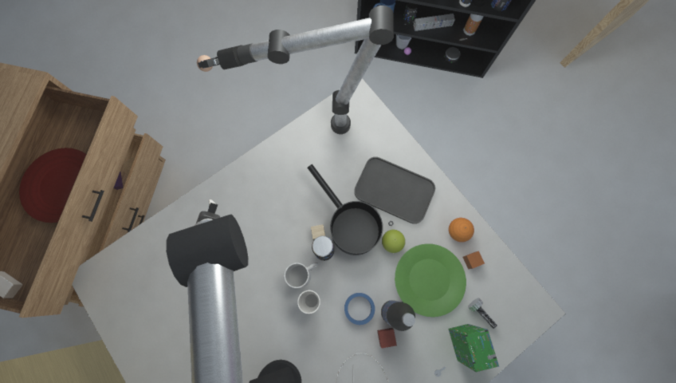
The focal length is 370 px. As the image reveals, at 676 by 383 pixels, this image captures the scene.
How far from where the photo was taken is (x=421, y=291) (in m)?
1.219

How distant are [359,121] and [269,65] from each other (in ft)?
3.485

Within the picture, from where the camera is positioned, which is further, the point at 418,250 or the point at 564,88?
the point at 564,88

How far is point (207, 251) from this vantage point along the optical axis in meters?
0.641

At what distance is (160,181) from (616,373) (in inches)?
97.51

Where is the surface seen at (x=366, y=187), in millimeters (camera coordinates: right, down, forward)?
(100, -13, 1311)

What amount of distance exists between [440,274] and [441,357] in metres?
0.254

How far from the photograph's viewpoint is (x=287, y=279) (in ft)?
3.852

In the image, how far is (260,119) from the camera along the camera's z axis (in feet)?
6.883

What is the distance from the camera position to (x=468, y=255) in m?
1.208

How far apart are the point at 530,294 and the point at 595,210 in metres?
1.064

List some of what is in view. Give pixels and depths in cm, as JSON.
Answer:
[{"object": "bolt", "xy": [480, 309], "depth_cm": 117.6}, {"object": "bottle", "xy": [398, 315], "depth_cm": 98.3}, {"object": "tray", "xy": [394, 190], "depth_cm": 130.8}, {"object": "plate", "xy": [430, 280], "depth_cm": 122.8}]

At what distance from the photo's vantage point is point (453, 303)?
119.9 cm

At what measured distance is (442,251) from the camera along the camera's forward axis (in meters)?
1.242

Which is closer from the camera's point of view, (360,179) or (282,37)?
(282,37)

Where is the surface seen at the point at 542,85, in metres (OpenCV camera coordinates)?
(1.185, -0.612, 2.144)

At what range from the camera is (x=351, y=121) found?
1.379m

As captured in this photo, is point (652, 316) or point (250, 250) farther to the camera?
point (652, 316)
